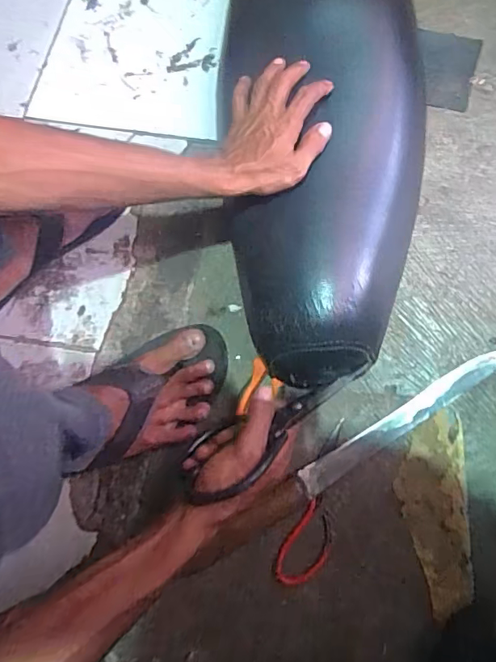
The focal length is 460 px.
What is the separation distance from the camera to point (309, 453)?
0.580 meters

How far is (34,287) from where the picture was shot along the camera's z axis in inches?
26.00

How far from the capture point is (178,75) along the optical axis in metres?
0.640

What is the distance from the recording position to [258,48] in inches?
22.85

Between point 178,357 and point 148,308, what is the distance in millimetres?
86

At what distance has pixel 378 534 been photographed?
1.847 feet

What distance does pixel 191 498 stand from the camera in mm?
462

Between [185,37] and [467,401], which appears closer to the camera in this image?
[467,401]

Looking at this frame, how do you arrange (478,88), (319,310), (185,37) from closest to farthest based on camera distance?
(319,310) < (478,88) < (185,37)

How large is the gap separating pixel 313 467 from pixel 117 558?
0.213 metres

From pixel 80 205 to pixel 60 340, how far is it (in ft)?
0.869

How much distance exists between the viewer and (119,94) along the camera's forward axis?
66.0cm

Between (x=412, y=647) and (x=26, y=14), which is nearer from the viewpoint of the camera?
(x=412, y=647)

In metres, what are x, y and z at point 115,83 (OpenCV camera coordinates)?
(-0.190, -0.365, 0.660)

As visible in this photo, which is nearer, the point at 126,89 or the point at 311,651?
the point at 311,651

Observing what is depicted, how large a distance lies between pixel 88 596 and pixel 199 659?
22.0 centimetres

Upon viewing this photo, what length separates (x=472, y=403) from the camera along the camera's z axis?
542mm

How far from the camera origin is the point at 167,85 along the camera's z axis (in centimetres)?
64.5

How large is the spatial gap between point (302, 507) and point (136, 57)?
2.084 ft

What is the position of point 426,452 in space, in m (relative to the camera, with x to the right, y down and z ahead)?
(0.210, 0.130, 0.545)

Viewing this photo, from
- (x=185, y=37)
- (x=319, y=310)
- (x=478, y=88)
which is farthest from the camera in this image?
(x=185, y=37)

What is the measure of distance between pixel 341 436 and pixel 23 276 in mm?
434

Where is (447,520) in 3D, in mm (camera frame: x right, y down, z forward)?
(223, 197, 533)
